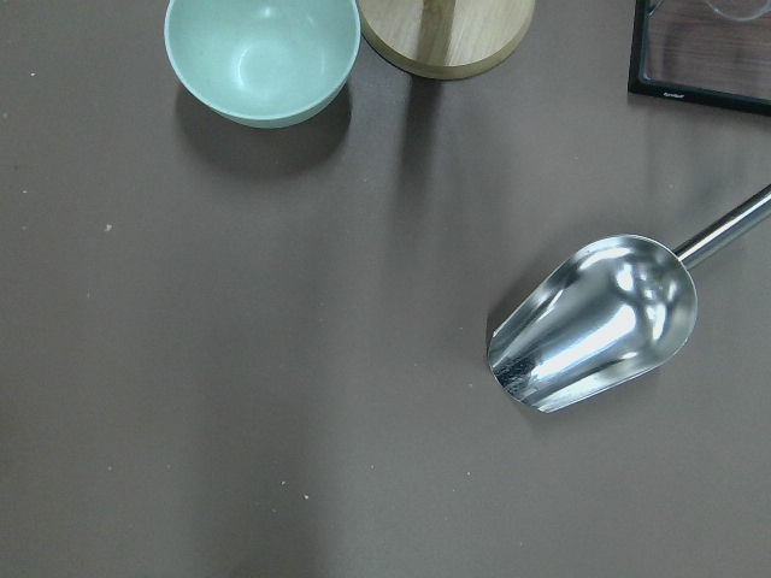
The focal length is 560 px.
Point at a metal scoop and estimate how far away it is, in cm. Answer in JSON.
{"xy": [611, 313], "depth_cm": 40.3}
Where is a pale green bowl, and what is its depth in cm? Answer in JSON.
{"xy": [266, 63], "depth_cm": 42.8}
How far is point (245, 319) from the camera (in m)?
0.41
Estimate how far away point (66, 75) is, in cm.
43.1
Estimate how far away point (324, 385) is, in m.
0.41
